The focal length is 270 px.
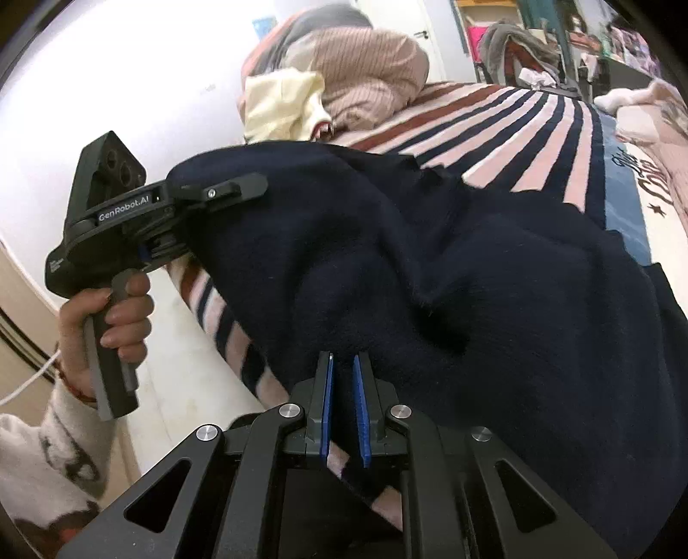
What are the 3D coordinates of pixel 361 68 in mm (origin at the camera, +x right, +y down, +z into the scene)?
(64, -610, 528)

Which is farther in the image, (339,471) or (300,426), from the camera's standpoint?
(339,471)

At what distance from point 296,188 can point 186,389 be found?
39.82 inches

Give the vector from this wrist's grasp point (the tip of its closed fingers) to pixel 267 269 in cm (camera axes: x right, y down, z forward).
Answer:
(-4.4, -5.1, 3.0)

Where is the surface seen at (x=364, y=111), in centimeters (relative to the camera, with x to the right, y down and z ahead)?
(6.4, -43.9, 53.1)

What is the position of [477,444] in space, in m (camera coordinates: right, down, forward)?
(0.040, 0.043, 0.059)

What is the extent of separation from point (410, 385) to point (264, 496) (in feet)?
0.324

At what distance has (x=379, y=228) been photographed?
17.6cm

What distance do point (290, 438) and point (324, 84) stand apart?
76.9cm

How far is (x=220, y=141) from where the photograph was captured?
6.143 feet

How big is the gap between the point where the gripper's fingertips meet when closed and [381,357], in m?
0.021

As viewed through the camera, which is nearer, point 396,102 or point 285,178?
point 285,178

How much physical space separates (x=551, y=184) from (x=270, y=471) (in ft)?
1.307

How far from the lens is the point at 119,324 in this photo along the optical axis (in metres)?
0.135

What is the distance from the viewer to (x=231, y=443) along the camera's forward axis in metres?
0.067

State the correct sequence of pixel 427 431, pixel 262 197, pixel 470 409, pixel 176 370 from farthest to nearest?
pixel 176 370
pixel 262 197
pixel 470 409
pixel 427 431

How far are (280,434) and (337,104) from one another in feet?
2.325

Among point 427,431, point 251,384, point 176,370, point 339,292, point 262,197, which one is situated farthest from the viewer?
point 176,370

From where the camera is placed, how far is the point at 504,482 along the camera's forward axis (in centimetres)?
4.8

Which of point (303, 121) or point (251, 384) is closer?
point (251, 384)

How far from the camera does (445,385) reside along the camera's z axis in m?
0.124

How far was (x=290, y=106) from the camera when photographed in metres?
0.541

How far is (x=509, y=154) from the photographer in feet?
1.047

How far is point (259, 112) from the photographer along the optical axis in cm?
55.5

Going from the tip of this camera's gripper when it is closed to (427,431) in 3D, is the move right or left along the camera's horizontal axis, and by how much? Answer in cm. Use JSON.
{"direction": "right", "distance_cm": 2.5}

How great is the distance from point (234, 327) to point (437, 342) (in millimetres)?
200

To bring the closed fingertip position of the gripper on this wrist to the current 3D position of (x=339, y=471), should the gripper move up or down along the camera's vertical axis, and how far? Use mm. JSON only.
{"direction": "down", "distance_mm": 88}
